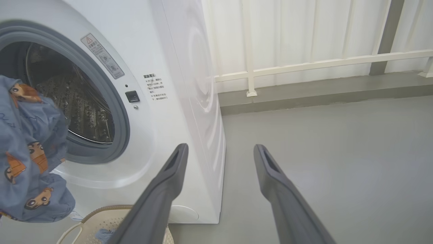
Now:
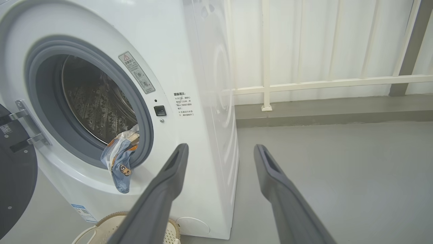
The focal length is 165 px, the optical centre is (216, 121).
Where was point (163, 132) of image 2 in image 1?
[139, 120]
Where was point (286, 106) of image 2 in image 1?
[271, 91]
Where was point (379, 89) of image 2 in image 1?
[360, 69]
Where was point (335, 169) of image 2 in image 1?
[319, 148]
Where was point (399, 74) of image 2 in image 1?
[378, 52]
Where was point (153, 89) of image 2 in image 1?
[122, 73]
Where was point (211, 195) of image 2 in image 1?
[195, 180]
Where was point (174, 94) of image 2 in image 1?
[144, 76]
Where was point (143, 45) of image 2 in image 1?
[104, 24]
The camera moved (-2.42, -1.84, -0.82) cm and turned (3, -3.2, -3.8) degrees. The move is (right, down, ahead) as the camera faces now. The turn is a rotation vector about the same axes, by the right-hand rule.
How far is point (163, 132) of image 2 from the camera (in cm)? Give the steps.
Match in image 1: (139, 120)
Lens distortion: small
Without the rotation = (139, 120) rotated by (-3, 3.2, 3.8) degrees = (150, 124)
Parallax in x = 150 − 163 = -13 px
Pixels from centre = 150 − 216 = -66 px
Depth = (focal length × move right − pixels from centre × move ahead) / parallax = (165 × (-2.42) − (-66) × (-0.82)) / (-13) = (-399.3 − 54.12) / (-13) = -453.42 / (-13) = 34.9 cm
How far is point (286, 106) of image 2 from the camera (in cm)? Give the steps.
Match in image 1: (271, 91)
Lens distortion: small
Without the rotation = (271, 91) rotated by (-3, 3.2, 3.8) degrees = (283, 103)
Parallax in x = 283 − 286 = -3 px, too small to triangulate
Depth ≈ 102.2 cm
